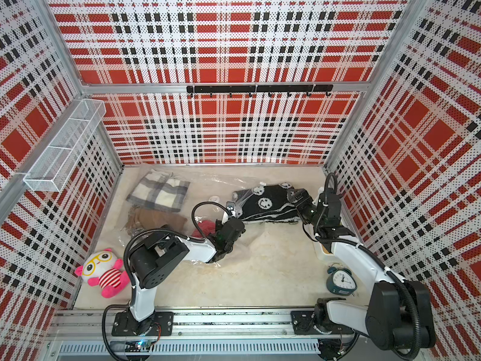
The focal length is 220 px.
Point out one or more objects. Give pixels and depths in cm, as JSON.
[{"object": "pink striped plush toy", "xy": [102, 269], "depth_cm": 79.0}]
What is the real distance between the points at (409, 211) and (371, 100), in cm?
48.4
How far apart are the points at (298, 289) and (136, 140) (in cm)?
101.3
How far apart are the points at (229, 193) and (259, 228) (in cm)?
22.1
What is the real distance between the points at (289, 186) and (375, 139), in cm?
39.3
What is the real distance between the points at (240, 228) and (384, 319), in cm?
40.6
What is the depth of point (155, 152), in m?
1.221
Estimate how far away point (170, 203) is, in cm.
101.3
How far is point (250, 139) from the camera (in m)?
1.172
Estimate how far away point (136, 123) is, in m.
1.071
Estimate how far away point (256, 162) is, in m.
1.283
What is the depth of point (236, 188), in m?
1.108
